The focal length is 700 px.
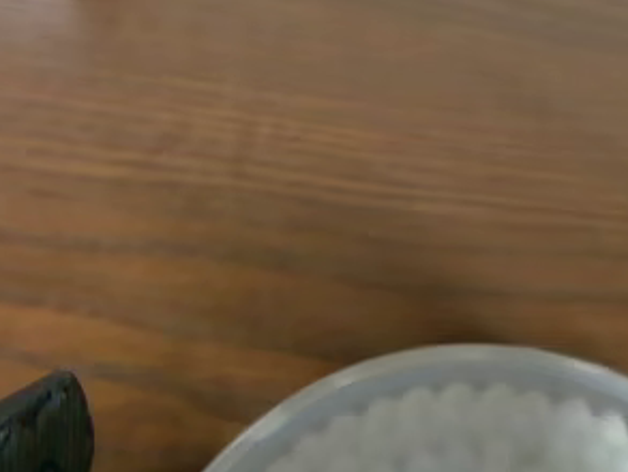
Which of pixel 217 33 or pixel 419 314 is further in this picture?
pixel 217 33

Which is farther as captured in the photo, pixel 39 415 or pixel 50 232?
pixel 50 232

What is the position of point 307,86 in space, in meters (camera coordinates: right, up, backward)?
(-0.002, 0.055, -0.256)

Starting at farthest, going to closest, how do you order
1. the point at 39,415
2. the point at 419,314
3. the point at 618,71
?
the point at 618,71 > the point at 419,314 > the point at 39,415

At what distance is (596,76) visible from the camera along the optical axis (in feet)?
0.940

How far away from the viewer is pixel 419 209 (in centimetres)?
22.1

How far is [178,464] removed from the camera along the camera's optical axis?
0.163 meters

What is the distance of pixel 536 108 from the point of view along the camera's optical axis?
0.265 metres

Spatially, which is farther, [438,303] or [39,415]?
[438,303]

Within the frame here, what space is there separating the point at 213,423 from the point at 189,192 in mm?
74

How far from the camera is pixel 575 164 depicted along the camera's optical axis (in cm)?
24.5

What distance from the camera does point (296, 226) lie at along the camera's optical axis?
21.2 cm

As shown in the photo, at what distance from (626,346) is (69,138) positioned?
0.179 meters

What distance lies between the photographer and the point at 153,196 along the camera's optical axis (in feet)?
0.702

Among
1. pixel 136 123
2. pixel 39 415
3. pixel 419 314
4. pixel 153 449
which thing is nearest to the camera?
pixel 39 415

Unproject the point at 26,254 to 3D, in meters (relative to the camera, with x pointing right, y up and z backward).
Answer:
(-0.073, -0.004, -0.196)

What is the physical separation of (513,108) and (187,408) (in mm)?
167

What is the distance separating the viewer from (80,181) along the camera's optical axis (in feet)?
0.705

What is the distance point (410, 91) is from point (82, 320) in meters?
0.143

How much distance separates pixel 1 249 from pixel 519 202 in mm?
154

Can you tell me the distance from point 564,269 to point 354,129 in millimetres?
86

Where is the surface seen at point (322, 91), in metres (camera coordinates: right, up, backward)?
(0.004, 0.053, -0.256)

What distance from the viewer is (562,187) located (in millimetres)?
236
